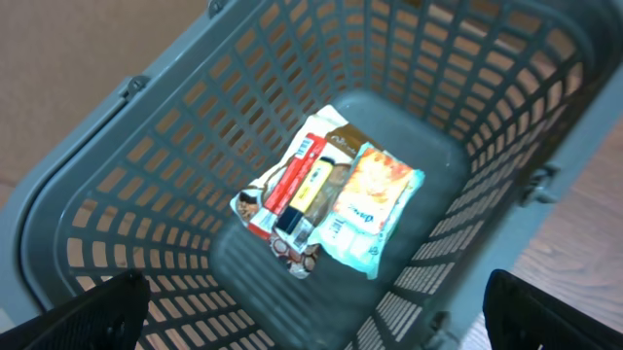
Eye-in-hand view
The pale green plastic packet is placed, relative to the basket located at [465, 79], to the left in this shot.
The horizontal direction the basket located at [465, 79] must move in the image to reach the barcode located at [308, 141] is left.
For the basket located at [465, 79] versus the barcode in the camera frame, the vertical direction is up.
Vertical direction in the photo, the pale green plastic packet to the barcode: up.
